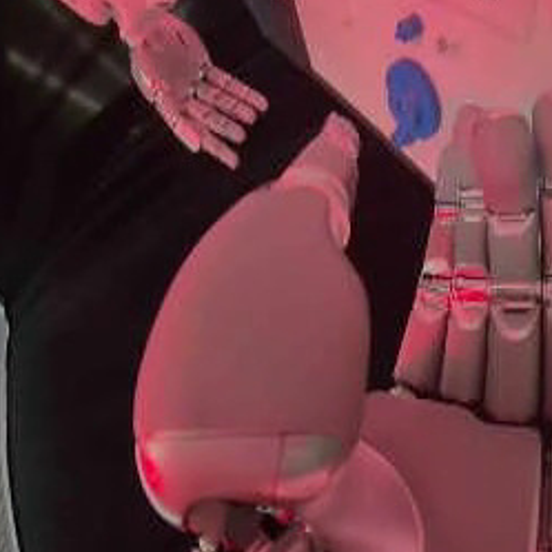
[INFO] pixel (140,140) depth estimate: 113.9 centimetres
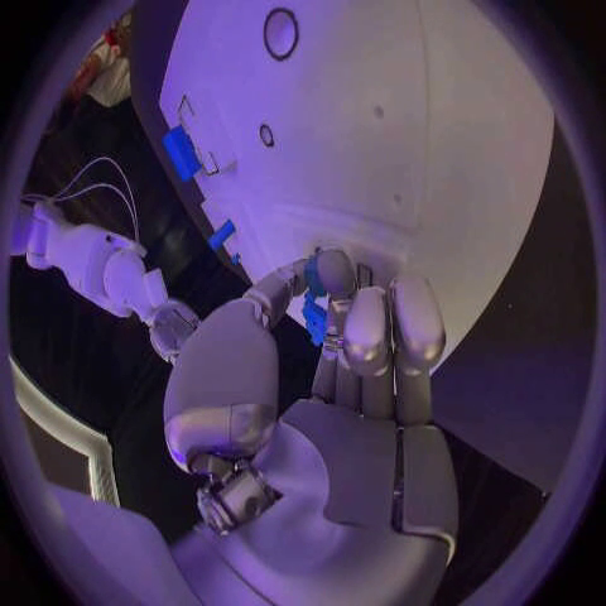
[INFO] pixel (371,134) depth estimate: 5.3 centimetres
